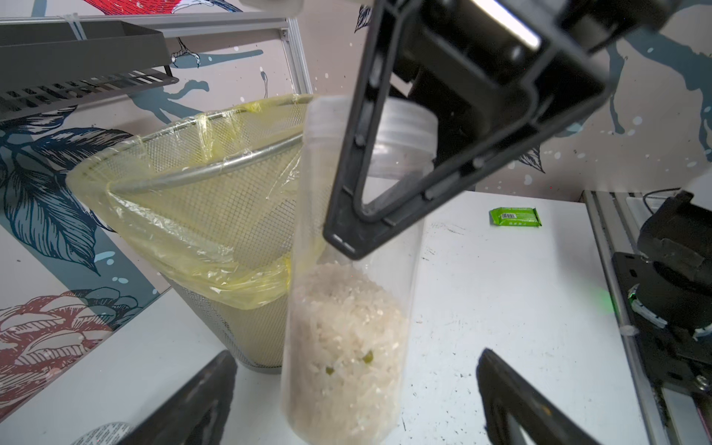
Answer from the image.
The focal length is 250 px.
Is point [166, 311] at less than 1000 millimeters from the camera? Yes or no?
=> yes
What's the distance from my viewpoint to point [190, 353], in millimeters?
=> roughly 386 millimeters
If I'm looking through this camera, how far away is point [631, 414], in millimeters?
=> roughly 251 millimeters
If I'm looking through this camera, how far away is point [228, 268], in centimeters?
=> roughly 21.4 centimeters
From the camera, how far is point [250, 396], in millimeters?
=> roughly 321 millimeters
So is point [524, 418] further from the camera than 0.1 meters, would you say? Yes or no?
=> no
